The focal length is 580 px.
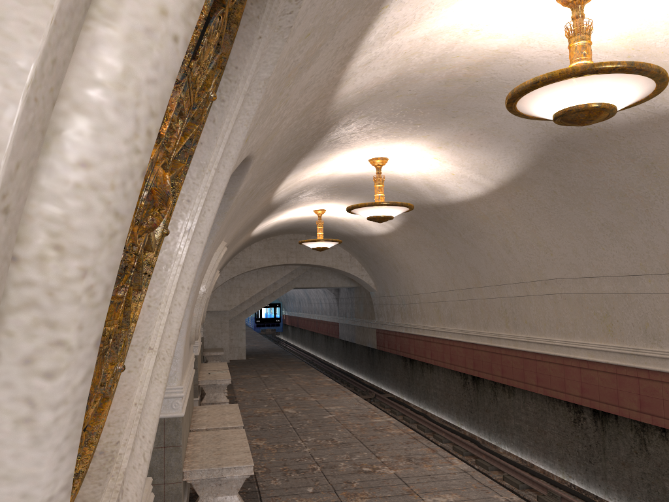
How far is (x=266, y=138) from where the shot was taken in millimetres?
3704

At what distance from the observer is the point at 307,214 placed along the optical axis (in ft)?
45.4

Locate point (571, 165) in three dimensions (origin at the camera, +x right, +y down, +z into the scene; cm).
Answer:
(283, -101, 689)

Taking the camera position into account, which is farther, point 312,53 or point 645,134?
point 645,134

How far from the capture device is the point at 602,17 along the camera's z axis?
4357 mm

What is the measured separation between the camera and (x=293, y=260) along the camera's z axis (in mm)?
17922

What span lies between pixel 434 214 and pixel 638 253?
173 inches

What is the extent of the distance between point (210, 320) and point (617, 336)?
1361 centimetres

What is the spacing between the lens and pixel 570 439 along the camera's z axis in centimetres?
899

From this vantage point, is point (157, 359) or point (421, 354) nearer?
point (157, 359)

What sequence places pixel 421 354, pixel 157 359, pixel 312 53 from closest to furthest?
pixel 157 359 → pixel 312 53 → pixel 421 354

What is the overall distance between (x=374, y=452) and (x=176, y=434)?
3185 mm

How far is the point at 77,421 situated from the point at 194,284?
4.71m

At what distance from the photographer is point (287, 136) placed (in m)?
4.61

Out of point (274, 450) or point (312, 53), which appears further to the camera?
point (274, 450)

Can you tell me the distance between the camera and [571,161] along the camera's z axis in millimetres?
6824

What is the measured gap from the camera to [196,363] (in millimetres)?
10755

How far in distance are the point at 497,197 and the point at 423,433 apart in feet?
20.5

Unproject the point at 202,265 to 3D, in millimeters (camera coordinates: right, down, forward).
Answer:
(-1106, 123, 4866)

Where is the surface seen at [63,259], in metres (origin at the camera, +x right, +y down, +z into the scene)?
(-0.13, 0.00, 0.28)

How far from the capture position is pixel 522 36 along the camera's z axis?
15.4ft

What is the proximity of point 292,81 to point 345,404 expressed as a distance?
28.3ft

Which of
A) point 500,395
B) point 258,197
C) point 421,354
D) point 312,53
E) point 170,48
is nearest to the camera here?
point 170,48
